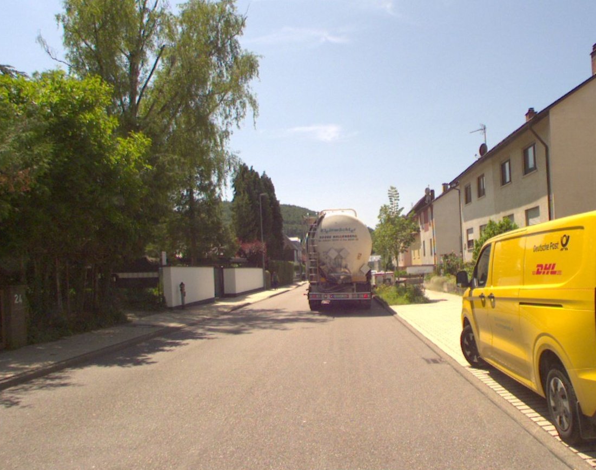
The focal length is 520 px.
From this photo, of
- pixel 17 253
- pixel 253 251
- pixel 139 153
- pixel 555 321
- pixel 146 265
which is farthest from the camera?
pixel 253 251

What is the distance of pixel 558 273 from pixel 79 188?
404 inches

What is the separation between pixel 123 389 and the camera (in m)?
7.12

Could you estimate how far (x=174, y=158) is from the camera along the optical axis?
15.2 m

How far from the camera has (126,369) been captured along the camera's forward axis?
8.63 meters

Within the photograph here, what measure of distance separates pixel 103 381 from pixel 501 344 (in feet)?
18.5

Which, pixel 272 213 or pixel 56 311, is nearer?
pixel 56 311

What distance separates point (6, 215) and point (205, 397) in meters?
6.07

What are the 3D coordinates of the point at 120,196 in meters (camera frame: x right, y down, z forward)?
(-4.69, -0.97, 14.55)

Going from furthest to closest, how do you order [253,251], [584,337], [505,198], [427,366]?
[253,251]
[505,198]
[427,366]
[584,337]

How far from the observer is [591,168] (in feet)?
65.9

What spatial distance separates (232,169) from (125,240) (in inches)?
424

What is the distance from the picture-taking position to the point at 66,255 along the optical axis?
1384 cm

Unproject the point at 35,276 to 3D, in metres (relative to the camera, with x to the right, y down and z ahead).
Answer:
(-5.95, 0.98, 12.42)

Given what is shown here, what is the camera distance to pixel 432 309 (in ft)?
58.6

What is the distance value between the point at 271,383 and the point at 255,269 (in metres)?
34.0

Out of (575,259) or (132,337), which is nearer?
(575,259)

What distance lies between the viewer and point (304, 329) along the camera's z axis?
1394 centimetres

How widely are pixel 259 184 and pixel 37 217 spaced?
48.6m

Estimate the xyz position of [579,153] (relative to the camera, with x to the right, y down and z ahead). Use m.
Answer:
(11.12, -3.16, 20.17)

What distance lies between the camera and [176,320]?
1739cm

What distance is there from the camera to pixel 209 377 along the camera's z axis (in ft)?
25.7

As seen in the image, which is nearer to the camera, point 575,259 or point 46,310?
point 575,259
